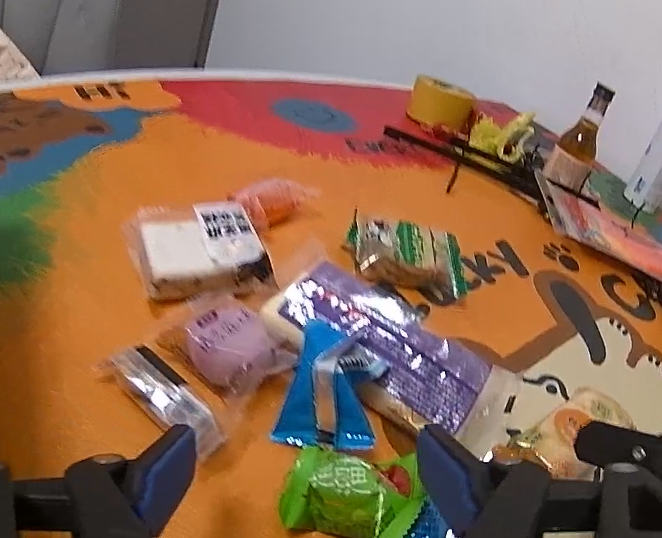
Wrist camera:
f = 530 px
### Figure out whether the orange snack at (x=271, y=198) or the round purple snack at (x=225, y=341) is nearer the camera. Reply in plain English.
Of the orange snack at (x=271, y=198) and the round purple snack at (x=225, y=341), the one nearer the lens is the round purple snack.

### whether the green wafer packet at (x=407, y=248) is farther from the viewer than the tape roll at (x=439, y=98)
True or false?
False

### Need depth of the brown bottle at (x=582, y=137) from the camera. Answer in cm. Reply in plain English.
The camera sees the brown bottle at (x=582, y=137) at a depth of 56 cm.

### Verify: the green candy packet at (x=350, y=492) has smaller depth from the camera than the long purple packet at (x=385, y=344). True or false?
True

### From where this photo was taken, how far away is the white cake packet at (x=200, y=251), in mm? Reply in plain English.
Along the camera's viewing axis, the white cake packet at (x=200, y=251) is 268 mm out.

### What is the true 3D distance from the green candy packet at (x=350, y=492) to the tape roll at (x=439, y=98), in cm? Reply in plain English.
The estimated distance from the tape roll at (x=439, y=98) to the green candy packet at (x=350, y=492) is 53 cm.

